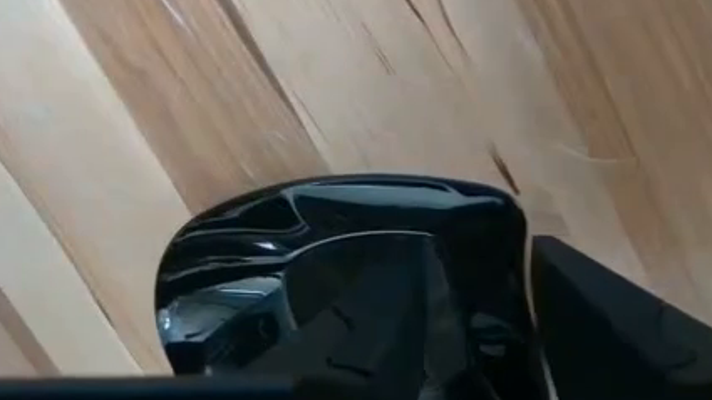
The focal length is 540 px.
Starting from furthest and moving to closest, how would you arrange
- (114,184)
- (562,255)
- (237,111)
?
(114,184)
(237,111)
(562,255)

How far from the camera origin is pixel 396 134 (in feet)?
0.40

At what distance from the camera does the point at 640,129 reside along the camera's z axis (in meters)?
0.10

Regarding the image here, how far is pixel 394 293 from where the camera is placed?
0.08 metres

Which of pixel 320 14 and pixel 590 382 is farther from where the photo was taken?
pixel 320 14

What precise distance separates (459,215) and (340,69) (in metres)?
0.04

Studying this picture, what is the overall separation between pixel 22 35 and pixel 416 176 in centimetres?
11.4

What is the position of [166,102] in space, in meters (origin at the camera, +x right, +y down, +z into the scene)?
(-0.047, -0.025, 0.144)

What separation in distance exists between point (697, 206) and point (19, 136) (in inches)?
7.08

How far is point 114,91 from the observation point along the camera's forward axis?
149 millimetres

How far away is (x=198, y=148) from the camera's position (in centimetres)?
14.5

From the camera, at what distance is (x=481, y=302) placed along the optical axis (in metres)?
0.10

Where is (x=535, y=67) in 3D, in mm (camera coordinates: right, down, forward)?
(36, -26, 103)

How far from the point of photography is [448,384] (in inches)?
4.29

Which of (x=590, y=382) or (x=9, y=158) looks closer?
(x=590, y=382)

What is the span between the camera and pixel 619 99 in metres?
0.10

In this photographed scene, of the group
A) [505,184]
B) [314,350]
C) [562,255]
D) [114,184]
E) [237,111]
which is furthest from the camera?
[114,184]

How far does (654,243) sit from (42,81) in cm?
16.1

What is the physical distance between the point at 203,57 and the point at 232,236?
4.6 cm

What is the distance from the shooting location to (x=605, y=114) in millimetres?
100

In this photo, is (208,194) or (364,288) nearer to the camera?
(364,288)

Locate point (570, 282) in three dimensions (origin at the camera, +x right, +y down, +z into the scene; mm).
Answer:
(33, 13, 80)

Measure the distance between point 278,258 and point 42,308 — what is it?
0.399ft
